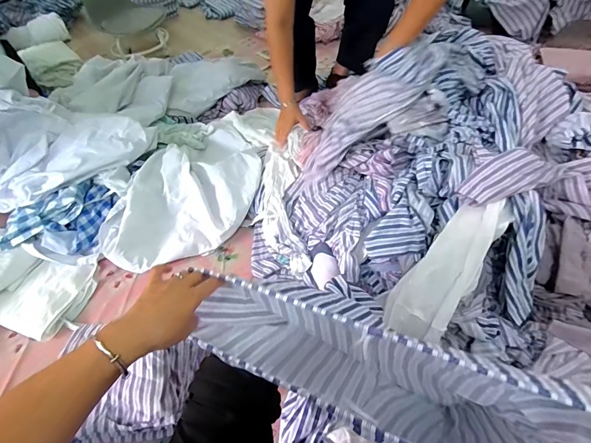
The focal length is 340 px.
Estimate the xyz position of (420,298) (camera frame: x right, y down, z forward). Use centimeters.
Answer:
(27.7, 17.3, 78.9)

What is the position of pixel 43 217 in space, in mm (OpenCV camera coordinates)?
(-787, -13, 1012)

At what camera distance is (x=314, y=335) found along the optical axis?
2.083 ft

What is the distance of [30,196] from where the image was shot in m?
1.054

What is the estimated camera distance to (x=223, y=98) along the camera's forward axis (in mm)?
1484

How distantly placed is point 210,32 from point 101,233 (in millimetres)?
1641

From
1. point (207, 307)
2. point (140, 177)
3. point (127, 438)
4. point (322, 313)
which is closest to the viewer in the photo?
point (207, 307)

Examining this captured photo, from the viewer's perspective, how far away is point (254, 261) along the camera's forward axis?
104.8cm

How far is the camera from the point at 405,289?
80.0 centimetres

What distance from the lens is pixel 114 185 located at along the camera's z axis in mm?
1054

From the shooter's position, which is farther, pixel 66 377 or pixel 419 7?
pixel 419 7

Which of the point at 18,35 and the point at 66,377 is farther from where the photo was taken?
the point at 18,35

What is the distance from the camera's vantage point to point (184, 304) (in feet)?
1.357

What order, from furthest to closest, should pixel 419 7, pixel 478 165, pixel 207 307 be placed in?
pixel 419 7 → pixel 478 165 → pixel 207 307

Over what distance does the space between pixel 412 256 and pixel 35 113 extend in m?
1.245

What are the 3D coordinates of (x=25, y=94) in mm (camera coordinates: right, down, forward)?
(-858, -402, 1024)

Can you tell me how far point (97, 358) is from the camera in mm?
338

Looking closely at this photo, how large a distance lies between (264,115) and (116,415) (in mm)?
1220

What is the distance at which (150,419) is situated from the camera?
0.670 meters

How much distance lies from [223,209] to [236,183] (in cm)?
10.3

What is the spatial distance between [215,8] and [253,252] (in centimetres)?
190.2

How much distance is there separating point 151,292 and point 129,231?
0.654m

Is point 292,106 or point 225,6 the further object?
point 225,6
